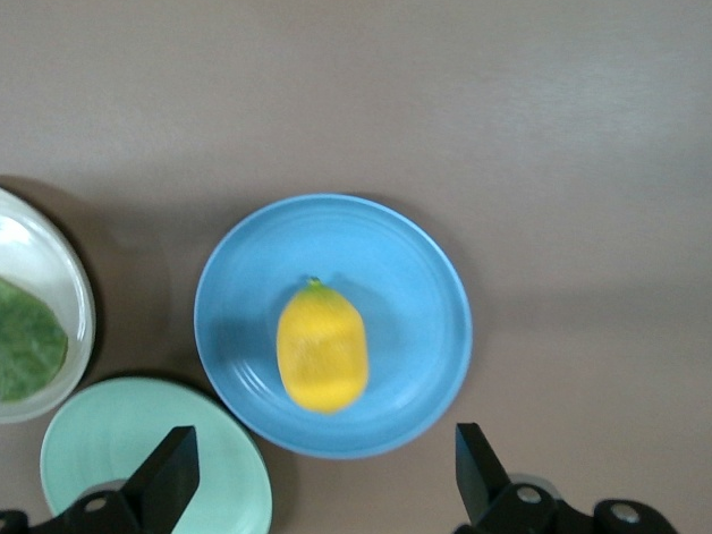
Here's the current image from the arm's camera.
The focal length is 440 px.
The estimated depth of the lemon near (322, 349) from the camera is 278 mm.
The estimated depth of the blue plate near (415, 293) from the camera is 312 mm.
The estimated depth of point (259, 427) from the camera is 338 mm.
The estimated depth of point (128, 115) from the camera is 318 mm.
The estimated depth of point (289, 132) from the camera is 307 mm.
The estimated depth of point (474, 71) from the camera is 285 mm.
